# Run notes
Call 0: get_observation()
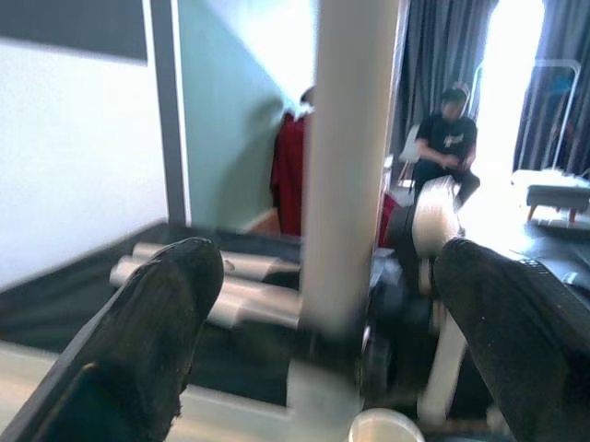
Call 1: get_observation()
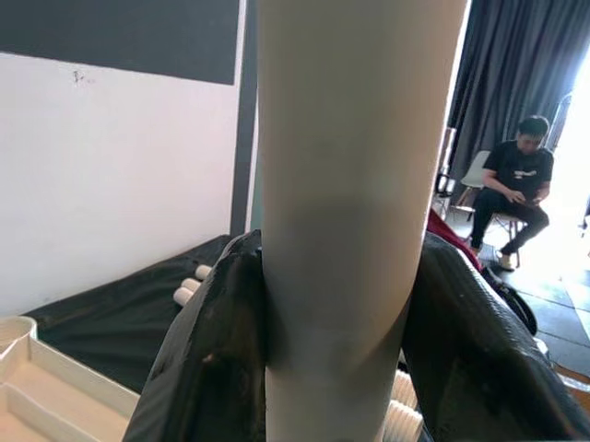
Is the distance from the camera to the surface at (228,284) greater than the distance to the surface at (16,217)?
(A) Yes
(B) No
(B)
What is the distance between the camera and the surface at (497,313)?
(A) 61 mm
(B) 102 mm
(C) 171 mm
(A)
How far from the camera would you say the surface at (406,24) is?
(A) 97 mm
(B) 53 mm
(B)
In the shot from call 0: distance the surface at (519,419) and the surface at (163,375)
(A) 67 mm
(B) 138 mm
(A)
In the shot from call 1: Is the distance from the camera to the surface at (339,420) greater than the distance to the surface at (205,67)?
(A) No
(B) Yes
(A)
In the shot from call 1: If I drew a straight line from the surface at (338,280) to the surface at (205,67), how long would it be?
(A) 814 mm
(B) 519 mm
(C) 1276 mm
(A)
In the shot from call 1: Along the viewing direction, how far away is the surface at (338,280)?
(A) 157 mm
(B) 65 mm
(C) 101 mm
(B)
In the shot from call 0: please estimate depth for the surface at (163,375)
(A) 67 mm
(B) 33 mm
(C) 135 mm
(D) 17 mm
(A)
